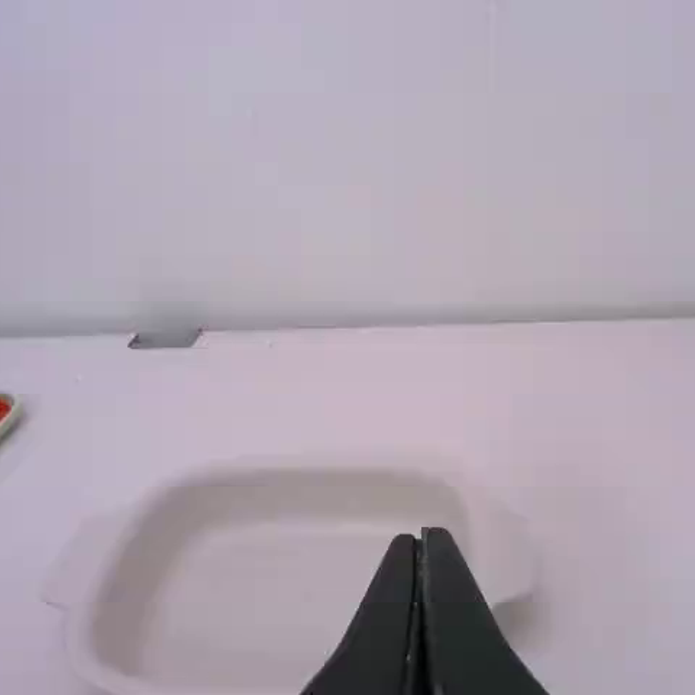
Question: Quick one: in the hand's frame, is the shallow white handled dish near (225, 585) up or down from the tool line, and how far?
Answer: Down by 18.2 centimeters.

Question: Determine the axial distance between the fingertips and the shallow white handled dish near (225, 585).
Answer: ~15.7 centimeters.

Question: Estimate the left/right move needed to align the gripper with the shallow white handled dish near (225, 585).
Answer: Left by 11.0 centimeters.

